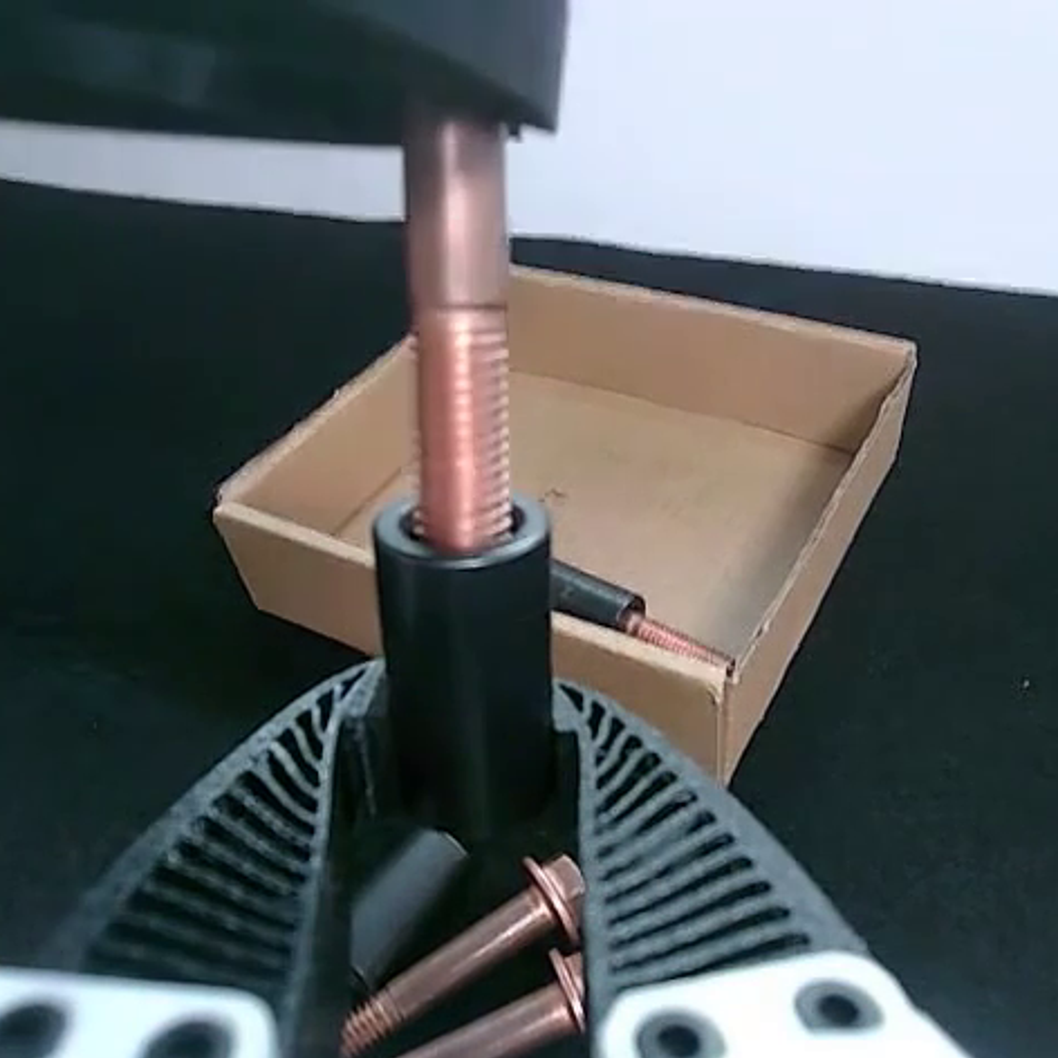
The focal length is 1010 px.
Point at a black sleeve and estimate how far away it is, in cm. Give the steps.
Pixel: (458, 639)
Endpoints: (387, 679), (551, 670)
Apparent size = √((551 − 387)² + (679 − 670)²) = 164 px
Actual size ≈ 1.9 cm
Distance = focal length × actual size / apparent size = 1010 × 1.9 / 164 = 11.7 cm
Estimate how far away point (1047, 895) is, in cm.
23.8
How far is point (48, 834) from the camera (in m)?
0.258
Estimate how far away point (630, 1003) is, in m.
0.079
